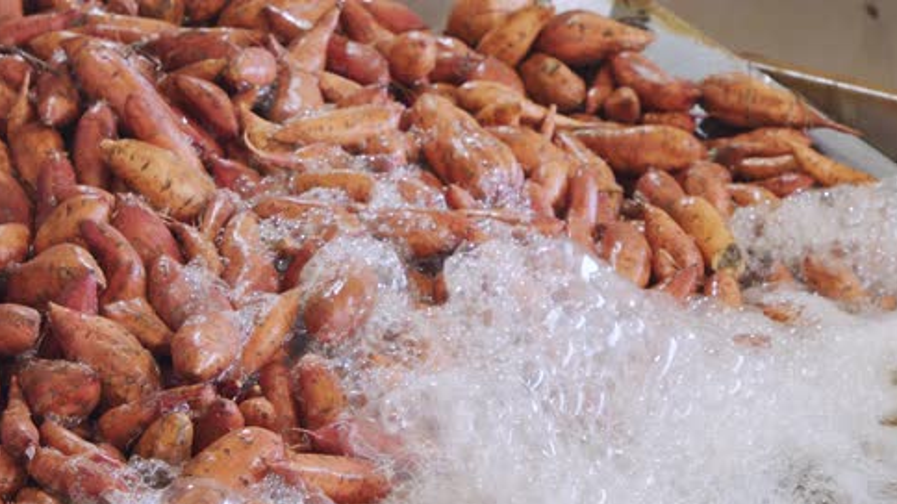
Question: Quick check: width of the elongated sweet potato at pixel <758, 104>?
Options: 0.04 metres | 0.02 metres | 0.07 metres
Answer: 0.07 metres

Question: Quick check: width of the orange sweet potato at pixel <642, 147>?
Options: 0.13 metres | 0.07 metres | 0.25 metres
Answer: 0.07 metres

Question: Work out how far the orange sweet potato at pixel <642, 147> is from the camera's viewpoint.
Options: 0.53 metres | 1.16 metres | 2.55 metres | 5.59 metres
Answer: 2.55 metres

Question: Can you estimate how long the orange sweet potato at pixel <642, 147> is?
Options: 0.29 metres | 0.19 metres | 0.44 metres | 0.68 metres
Answer: 0.19 metres

Question: Please compute the straight-line distance between the elongated sweet potato at pixel <758, 104> and the orange sweet potato at pixel <642, 147>.
Options: 0.08 metres | 0.22 metres | 0.16 metres | 0.11 metres
Answer: 0.22 metres

Question: How far is the elongated sweet potato at pixel <758, 104> from where the picture was taken?
Options: 2.65 metres | 1.83 metres
Answer: 2.65 metres

Question: How long does the elongated sweet potato at pixel <758, 104> measure from end to end?
Options: 0.24 metres | 0.12 metres | 0.46 metres | 0.06 metres
Answer: 0.24 metres

